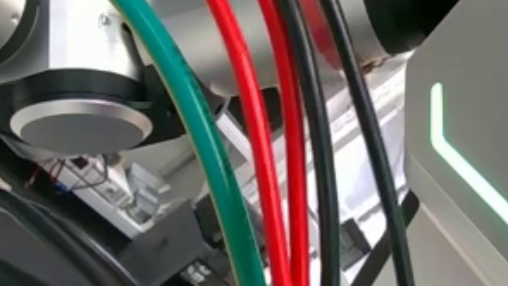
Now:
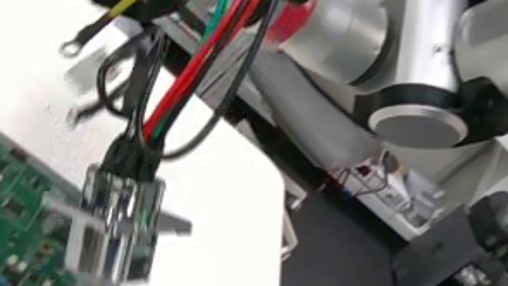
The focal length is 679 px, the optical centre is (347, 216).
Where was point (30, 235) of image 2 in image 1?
out of view
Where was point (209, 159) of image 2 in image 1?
out of view
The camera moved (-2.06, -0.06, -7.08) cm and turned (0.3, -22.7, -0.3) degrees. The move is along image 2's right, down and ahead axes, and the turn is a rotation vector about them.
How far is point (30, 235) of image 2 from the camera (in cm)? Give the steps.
In image 1: out of view, so can't triangulate
Depth ≈ 38.5 cm
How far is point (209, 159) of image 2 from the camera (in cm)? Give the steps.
In image 1: out of view, so can't triangulate
Depth ≈ 96.4 cm
